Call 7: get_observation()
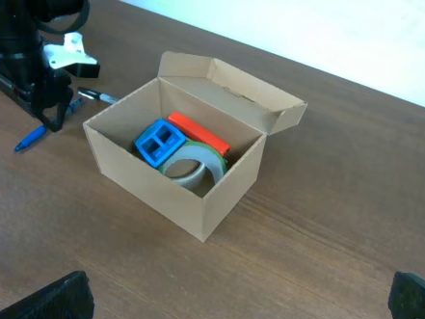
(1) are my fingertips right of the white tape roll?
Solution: yes
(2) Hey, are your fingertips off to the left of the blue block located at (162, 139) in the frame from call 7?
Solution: no
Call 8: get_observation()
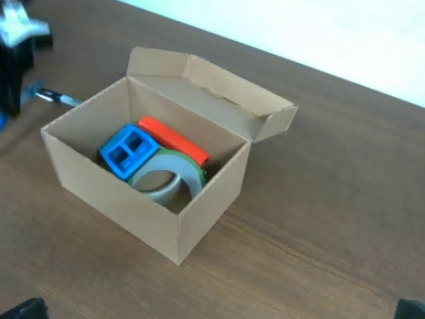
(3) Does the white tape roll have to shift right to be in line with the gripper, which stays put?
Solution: yes
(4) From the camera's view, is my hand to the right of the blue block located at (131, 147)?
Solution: yes
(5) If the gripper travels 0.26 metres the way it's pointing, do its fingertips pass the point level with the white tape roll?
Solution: no
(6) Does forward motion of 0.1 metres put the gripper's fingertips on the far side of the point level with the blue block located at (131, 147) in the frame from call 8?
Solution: no
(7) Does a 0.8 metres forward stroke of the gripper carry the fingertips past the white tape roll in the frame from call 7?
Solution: yes
